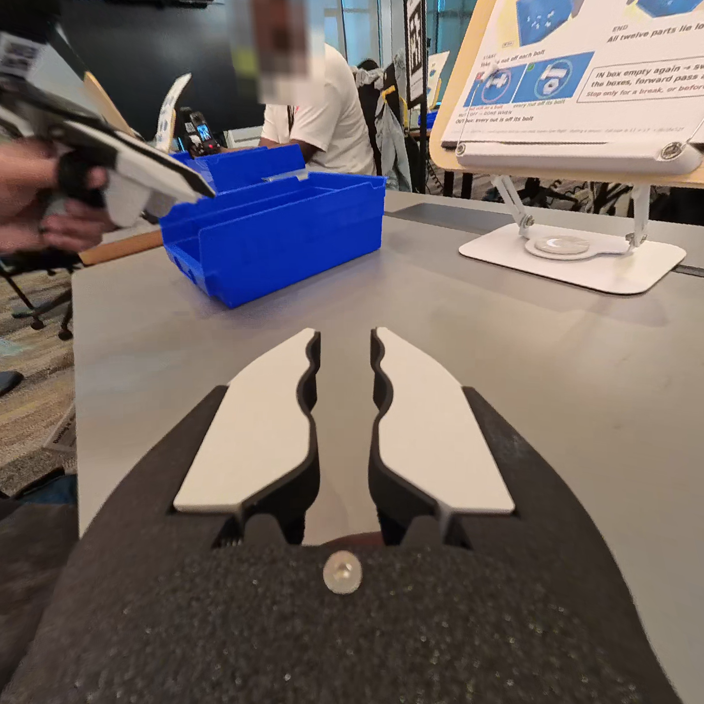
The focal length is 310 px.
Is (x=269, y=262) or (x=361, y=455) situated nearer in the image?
(x=361, y=455)

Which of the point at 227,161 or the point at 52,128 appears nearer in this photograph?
the point at 52,128

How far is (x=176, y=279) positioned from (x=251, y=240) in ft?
0.73

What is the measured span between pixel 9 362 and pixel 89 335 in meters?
2.15

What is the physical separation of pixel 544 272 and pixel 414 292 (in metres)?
0.16

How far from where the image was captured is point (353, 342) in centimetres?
31.8

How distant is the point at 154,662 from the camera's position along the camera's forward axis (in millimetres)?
40

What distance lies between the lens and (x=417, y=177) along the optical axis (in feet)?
4.95

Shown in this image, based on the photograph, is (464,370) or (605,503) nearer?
(605,503)

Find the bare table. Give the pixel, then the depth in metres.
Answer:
[499,366], 0.267 metres

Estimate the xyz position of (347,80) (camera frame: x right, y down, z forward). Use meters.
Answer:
(-0.019, -1.004, 1.177)

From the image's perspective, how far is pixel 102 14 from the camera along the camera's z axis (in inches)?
102.67

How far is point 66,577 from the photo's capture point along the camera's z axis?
51 millimetres

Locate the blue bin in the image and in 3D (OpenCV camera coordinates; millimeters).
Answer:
(288, 244), at (-82, -139, 408)

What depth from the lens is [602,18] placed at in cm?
28.8

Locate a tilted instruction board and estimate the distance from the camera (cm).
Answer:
(580, 62), 29.9 cm

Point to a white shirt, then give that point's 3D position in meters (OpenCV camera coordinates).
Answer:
(325,123), at (-0.100, -0.851, 1.180)

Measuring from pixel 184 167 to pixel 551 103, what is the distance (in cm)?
36.3

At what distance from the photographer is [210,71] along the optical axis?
3201 mm

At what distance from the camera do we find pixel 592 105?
0.29m

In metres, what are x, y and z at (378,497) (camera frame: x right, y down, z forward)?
(0.006, 0.035, 0.075)
